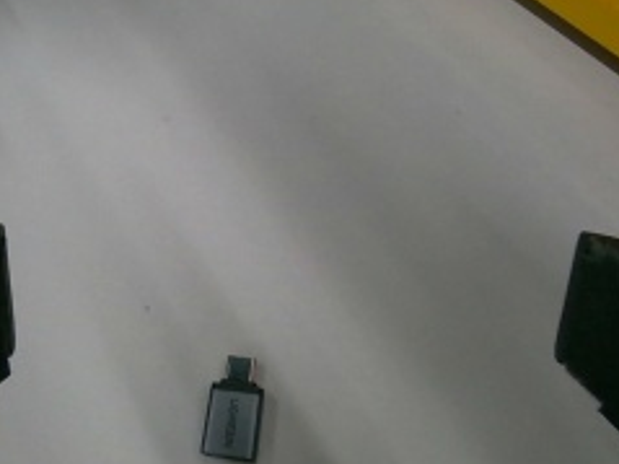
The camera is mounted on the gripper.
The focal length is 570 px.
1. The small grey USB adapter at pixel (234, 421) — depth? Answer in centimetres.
about 14.9 centimetres
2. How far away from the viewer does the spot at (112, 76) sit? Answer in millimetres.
about 213 millimetres
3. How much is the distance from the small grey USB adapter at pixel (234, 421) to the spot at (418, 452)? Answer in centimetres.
about 4.8 centimetres
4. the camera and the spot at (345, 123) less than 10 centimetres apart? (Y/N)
N
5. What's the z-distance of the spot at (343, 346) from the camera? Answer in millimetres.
about 166 millimetres
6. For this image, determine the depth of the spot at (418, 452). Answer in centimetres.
about 15.4 centimetres
